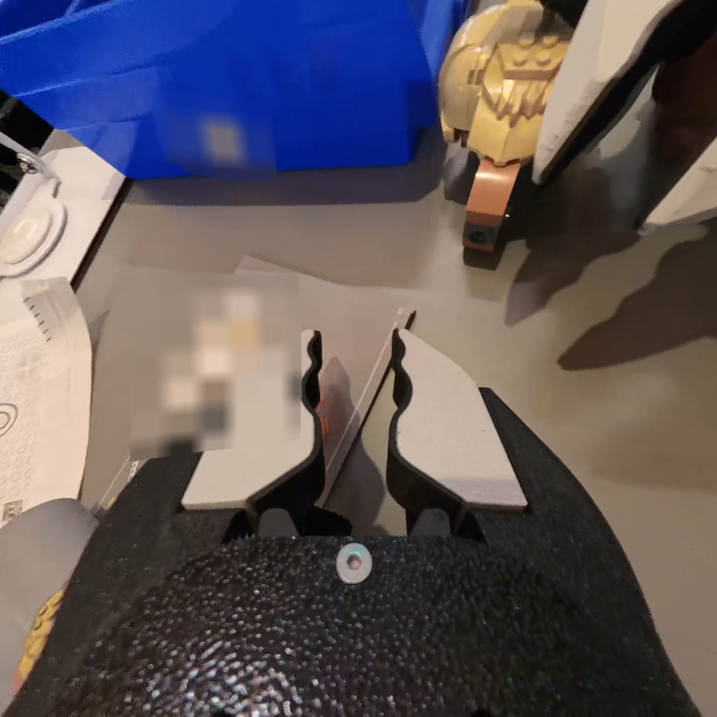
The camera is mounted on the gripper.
Relative to the camera, is the spot at (433, 392) farther off than the spot at (186, 213)? no
Compared with the spot at (177, 194), is the spot at (478, 286) farther from the camera? no
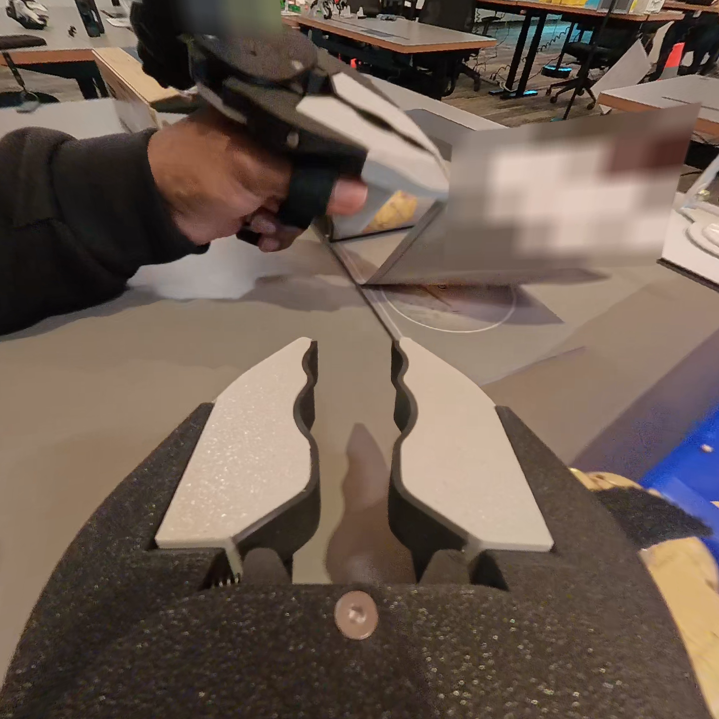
Relative to the camera, is the spot at (46, 53) farther off than the spot at (395, 21)? no
Compared with the spot at (53, 516), is the spot at (491, 64) farther from the camera? yes
